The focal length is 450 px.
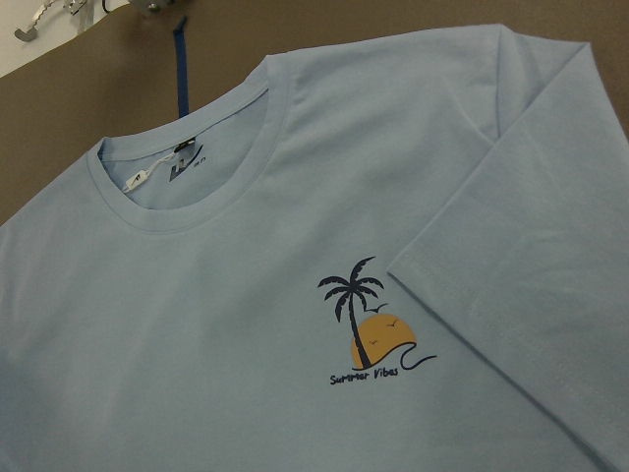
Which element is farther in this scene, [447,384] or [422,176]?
[422,176]

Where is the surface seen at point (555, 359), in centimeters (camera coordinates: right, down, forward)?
(11.9, 6.2, 22.5)

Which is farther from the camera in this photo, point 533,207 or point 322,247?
point 322,247

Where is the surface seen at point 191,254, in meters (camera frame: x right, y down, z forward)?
(-0.090, 0.014, 0.329)

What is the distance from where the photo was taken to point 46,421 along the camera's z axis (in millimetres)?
334

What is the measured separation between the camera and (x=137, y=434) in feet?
0.994

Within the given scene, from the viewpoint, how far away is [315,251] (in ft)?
0.959

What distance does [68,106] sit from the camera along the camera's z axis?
17.06 inches

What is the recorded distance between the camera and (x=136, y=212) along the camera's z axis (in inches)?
14.15

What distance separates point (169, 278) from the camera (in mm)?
329

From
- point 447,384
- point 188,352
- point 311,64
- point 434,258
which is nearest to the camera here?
point 447,384

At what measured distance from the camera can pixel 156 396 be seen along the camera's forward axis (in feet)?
1.001

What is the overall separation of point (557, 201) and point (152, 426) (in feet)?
0.934

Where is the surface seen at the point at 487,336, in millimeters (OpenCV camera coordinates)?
(91, 54, 239)

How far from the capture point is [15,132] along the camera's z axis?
45.4cm

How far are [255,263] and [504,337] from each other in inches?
6.29

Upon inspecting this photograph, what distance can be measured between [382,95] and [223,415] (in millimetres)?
232

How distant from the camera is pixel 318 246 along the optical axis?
0.960ft

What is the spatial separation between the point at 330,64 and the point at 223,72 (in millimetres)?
94

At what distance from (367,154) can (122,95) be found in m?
0.245

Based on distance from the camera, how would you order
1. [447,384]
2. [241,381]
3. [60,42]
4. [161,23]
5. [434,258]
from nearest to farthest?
[447,384] < [434,258] < [241,381] < [161,23] < [60,42]

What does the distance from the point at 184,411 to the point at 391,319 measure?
14.8 cm

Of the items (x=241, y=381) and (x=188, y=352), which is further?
(x=188, y=352)
